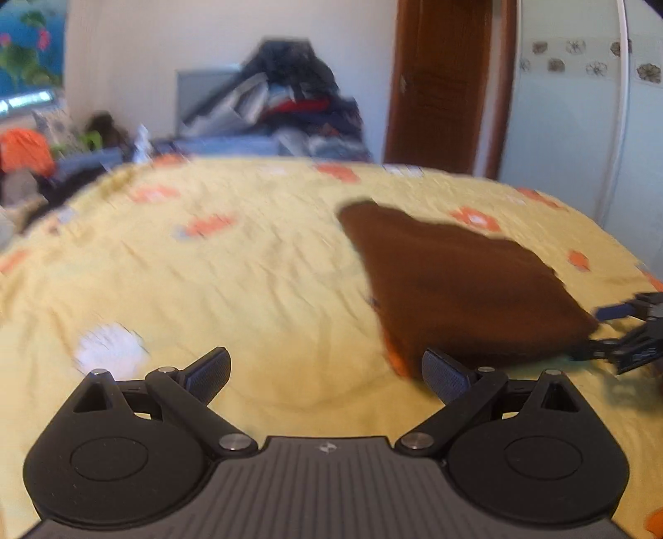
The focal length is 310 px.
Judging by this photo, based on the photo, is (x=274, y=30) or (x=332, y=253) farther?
(x=274, y=30)

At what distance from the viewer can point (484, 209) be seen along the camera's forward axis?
565 millimetres

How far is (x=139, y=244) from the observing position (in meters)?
0.33

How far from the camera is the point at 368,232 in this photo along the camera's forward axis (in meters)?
0.34

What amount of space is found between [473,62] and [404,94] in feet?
2.50

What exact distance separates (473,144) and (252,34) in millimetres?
2131

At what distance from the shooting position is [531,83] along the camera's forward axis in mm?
1050

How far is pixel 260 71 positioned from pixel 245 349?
2.02 metres

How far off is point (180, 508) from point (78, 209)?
0.56 meters

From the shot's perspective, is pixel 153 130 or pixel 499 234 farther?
pixel 153 130

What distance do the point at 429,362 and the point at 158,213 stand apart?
1.422 feet

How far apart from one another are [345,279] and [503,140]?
5.191ft

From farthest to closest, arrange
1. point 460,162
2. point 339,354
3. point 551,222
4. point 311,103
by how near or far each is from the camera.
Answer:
point 460,162
point 311,103
point 551,222
point 339,354

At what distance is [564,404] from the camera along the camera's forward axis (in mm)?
68

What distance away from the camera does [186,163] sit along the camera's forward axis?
67.7 cm

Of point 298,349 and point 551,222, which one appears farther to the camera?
point 551,222

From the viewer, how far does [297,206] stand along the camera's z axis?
1.531 ft

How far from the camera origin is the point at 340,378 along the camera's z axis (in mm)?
205

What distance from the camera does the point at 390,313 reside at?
0.23 m

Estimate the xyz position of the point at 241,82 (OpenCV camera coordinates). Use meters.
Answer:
(-0.563, -1.271, 1.687)

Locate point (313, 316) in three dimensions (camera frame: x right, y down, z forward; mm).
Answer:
(-12, 33, 256)

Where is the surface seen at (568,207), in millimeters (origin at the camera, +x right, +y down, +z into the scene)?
(723, -209, 707)

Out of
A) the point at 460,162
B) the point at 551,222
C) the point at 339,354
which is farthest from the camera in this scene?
the point at 460,162
